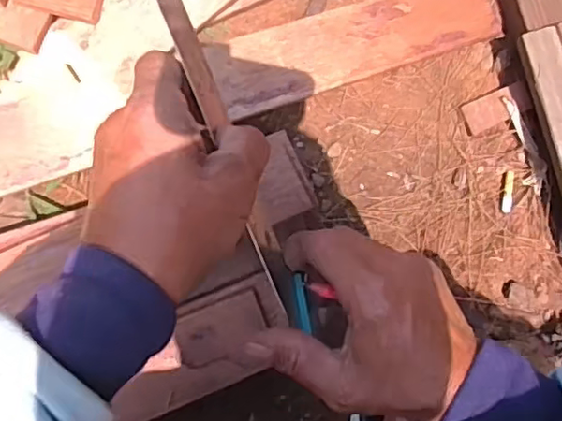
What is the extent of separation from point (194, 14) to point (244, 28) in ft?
0.162

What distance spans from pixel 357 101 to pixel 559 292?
0.844 ft

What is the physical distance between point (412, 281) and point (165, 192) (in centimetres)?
12.6

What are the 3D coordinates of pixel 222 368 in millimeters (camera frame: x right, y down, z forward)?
(-43, 125, 488)

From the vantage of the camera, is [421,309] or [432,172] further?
[432,172]

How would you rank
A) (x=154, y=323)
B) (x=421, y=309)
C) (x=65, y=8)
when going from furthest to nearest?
1. (x=65, y=8)
2. (x=421, y=309)
3. (x=154, y=323)

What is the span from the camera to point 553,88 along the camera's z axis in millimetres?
468

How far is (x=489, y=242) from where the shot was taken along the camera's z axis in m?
0.524

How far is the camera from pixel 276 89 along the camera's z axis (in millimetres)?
498

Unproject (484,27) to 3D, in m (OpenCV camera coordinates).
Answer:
(0.189, -0.169, 0.519)

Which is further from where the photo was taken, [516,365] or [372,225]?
[372,225]

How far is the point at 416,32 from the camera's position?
51.1 cm

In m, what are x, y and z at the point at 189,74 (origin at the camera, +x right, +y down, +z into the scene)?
(-0.041, -0.065, 0.287)

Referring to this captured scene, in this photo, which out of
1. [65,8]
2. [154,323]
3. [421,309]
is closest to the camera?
[154,323]

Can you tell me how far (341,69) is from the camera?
503 millimetres

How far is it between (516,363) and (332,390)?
0.319ft

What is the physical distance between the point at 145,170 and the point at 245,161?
0.139 feet

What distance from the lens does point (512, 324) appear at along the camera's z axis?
1.716 ft

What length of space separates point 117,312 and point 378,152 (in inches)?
13.91

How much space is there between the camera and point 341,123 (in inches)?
21.02

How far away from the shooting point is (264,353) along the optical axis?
29.1 cm

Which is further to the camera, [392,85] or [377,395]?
[392,85]

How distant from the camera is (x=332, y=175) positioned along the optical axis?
1.749ft
